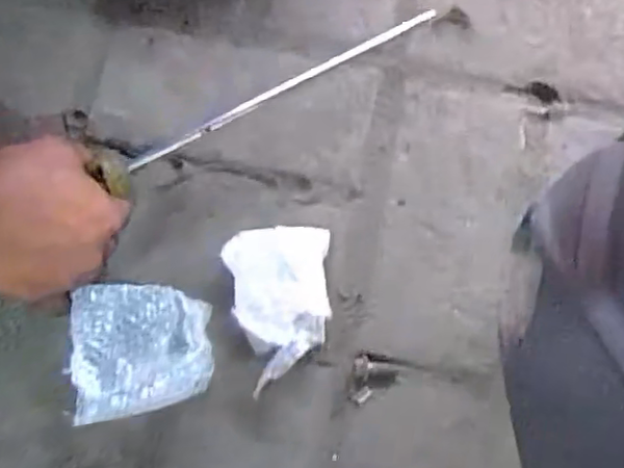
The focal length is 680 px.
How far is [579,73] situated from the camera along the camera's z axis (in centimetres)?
50.1

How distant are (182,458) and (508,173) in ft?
0.953

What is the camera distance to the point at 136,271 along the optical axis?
434 millimetres

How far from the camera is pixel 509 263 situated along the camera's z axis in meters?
0.464

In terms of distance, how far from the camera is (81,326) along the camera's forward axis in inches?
16.31

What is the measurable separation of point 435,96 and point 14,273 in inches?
11.93

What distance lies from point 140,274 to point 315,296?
0.370 feet

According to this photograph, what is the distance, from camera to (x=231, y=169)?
468mm

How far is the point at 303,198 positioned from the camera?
46.5 centimetres

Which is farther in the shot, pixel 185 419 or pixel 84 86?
pixel 84 86

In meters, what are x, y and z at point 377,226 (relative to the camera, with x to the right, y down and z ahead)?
(0.044, -0.005, 0.464)

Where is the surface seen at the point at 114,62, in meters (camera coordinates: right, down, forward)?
(-0.141, -0.122, 0.486)

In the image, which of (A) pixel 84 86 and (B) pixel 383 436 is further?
(A) pixel 84 86

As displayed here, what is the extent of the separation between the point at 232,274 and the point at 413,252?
0.122 metres

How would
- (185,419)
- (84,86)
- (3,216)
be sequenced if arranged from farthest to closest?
(84,86) > (185,419) > (3,216)

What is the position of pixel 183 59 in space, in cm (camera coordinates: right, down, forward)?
(-9.2, -12.4, 48.5)

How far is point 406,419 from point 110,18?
1.144ft

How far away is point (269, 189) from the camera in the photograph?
18.36 inches

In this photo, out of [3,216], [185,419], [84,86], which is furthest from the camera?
[84,86]

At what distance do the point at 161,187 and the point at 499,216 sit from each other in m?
0.232

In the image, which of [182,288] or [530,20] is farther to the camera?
[530,20]

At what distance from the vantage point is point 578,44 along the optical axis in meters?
0.505

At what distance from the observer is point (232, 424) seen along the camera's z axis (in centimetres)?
42.4
